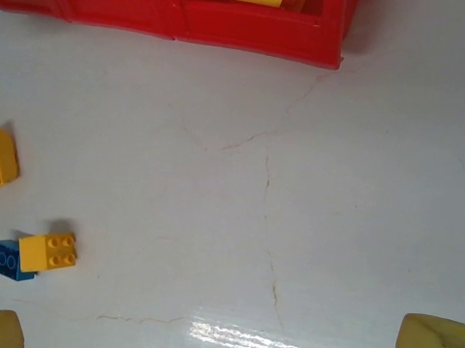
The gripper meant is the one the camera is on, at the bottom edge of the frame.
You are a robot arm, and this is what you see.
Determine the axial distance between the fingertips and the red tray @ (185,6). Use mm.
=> 206 mm
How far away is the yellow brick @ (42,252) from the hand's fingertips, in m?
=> 0.285 m
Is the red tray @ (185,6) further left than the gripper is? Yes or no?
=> yes
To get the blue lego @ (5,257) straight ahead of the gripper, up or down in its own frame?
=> down
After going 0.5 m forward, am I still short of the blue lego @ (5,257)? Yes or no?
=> no
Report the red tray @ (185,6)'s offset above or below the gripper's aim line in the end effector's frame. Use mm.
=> 72 mm up
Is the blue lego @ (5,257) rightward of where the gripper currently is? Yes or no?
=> no
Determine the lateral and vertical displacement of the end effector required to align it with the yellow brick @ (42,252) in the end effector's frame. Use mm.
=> 148 mm left, 126 mm down
